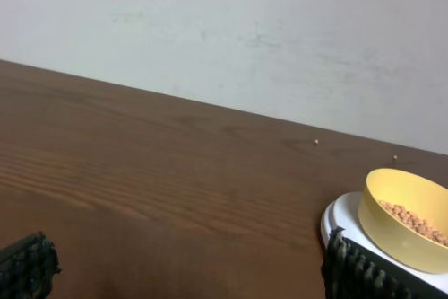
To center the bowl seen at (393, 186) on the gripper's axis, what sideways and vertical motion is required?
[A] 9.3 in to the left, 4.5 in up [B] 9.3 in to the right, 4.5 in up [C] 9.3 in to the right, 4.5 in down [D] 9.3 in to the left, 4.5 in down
C
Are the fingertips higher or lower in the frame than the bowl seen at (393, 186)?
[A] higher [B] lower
B
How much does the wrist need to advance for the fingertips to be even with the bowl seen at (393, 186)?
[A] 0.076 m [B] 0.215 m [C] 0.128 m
B
